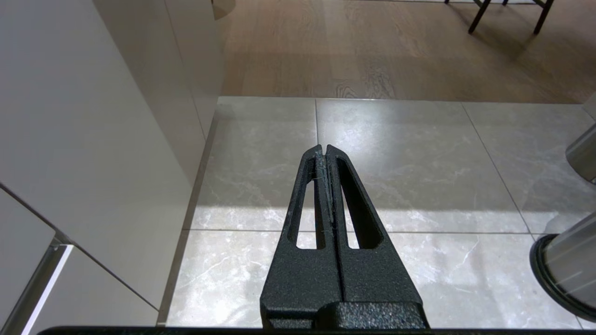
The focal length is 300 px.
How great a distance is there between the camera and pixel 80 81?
1.242 feet

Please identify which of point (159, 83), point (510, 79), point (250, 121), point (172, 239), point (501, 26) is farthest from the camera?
point (501, 26)

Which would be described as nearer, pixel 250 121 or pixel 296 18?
pixel 250 121

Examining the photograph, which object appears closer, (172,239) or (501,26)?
(172,239)

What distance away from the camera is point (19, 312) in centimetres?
31.2

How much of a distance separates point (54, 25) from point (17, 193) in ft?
0.61

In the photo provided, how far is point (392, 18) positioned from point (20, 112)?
6.174 ft

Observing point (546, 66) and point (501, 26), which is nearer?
point (546, 66)

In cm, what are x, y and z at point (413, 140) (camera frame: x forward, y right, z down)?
(110.7, 42.9, -11.1)

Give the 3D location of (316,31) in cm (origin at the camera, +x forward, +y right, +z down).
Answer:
(162.6, 10.9, -74.4)

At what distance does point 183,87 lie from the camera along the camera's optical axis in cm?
72.2

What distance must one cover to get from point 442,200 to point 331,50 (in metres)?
0.94

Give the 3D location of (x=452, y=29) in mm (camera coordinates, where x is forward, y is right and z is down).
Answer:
(1712, 889, -803)

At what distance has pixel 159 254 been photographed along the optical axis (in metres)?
0.62

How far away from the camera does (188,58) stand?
2.465ft

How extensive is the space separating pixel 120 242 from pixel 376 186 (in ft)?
2.38

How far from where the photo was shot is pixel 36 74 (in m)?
0.32

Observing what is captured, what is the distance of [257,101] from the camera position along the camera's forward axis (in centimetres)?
122.2

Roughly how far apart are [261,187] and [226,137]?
25.6 cm

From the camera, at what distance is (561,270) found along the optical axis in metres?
0.74

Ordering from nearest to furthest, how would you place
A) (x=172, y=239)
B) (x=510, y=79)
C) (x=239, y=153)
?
(x=172, y=239), (x=239, y=153), (x=510, y=79)

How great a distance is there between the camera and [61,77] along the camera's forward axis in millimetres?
349

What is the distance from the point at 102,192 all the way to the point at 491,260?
91.5 centimetres
